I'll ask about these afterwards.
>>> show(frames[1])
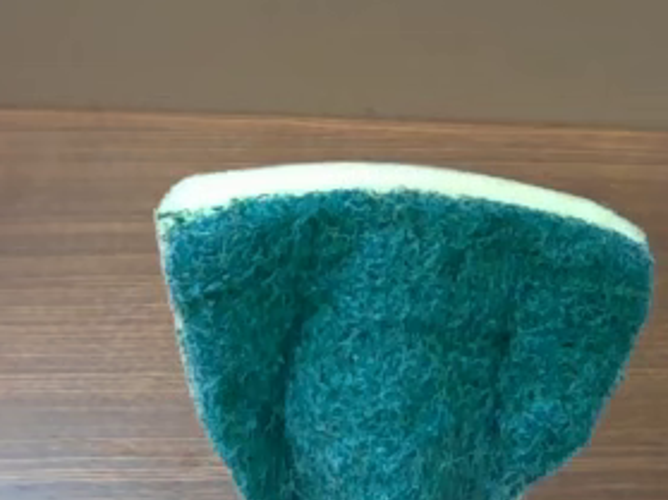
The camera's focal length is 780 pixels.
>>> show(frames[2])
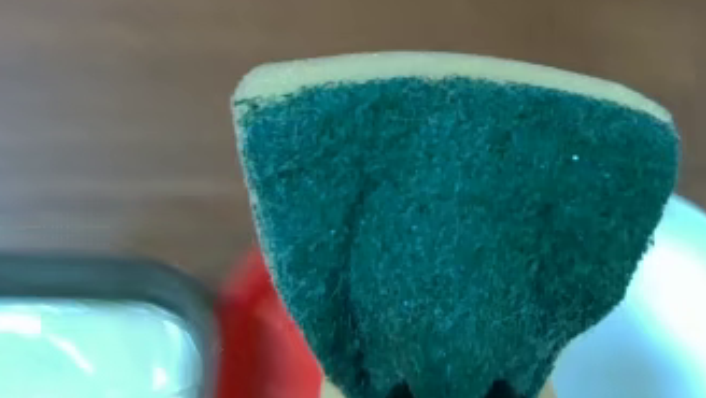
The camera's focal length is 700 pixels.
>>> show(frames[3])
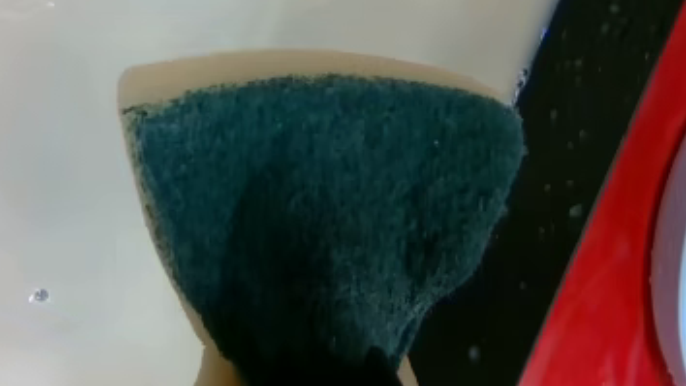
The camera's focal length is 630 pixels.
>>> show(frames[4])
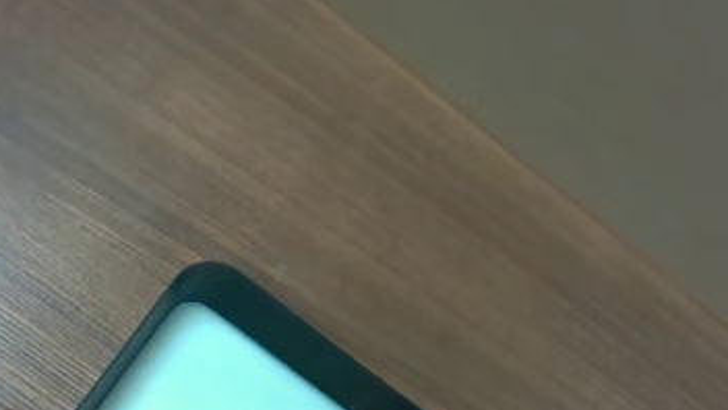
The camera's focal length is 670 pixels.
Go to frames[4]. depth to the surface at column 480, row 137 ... 561 mm
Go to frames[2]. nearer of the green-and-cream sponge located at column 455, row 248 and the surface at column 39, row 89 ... the green-and-cream sponge located at column 455, row 248
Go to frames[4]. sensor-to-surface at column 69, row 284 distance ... 335 mm
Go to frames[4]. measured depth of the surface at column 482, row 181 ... 537 mm
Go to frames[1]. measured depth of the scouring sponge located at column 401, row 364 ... 85 mm
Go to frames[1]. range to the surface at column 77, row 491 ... 335 mm
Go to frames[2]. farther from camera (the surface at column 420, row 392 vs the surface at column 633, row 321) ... the surface at column 633, row 321
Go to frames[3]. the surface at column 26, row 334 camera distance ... 150 mm
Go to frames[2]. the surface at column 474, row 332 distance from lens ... 87 mm
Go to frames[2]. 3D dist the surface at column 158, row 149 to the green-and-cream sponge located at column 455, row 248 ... 216 mm
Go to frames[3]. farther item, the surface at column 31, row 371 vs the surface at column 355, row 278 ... the surface at column 31, row 371
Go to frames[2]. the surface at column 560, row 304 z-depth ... 90 mm
